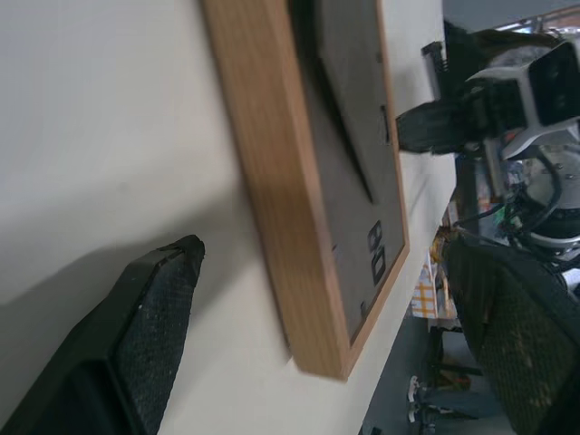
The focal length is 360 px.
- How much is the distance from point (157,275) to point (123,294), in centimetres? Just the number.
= 0.8
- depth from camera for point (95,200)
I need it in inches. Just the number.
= 3.3
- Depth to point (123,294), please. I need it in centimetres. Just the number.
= 6.8
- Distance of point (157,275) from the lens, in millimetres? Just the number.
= 73
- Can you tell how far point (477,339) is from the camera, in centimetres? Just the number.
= 8.2
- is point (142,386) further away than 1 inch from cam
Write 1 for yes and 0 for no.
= 1
